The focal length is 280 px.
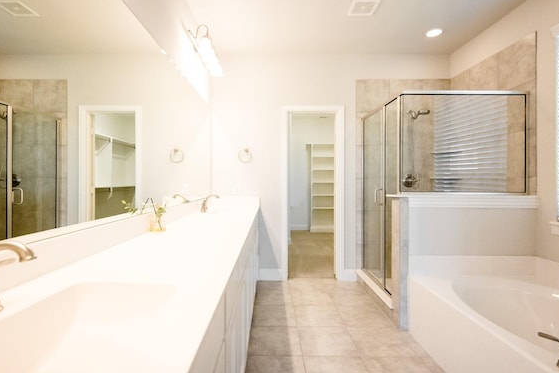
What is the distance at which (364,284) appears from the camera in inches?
119

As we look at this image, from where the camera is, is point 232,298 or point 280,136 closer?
point 232,298

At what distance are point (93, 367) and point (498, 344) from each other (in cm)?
169

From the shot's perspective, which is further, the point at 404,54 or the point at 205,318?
the point at 404,54

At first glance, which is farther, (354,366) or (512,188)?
(512,188)

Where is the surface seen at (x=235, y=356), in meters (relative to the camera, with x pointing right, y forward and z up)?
(-0.19, 1.19, -0.72)

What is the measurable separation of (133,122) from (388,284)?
2365mm

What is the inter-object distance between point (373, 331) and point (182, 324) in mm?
2019

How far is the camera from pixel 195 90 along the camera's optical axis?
2.43 m

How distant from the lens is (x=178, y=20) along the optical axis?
205 centimetres

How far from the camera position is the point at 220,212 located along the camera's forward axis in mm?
2682

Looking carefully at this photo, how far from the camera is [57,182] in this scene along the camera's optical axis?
95cm

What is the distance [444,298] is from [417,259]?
47cm

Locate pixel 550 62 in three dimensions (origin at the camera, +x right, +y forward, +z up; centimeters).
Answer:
(207, 210, 95)

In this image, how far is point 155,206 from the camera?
176cm

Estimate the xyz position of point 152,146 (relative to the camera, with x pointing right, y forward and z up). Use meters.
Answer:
(-0.78, 1.70, 0.25)

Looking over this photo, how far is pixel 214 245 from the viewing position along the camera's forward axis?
1.32m

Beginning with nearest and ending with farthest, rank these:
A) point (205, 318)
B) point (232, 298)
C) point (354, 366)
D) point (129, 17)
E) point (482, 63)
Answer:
point (205, 318)
point (232, 298)
point (129, 17)
point (354, 366)
point (482, 63)

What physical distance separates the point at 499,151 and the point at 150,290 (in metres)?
2.90

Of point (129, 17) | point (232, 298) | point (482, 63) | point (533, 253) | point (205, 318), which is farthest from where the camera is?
point (482, 63)

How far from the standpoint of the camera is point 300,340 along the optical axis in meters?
2.05

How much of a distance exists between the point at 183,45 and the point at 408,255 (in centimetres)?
246

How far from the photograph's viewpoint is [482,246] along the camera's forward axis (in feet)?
7.46
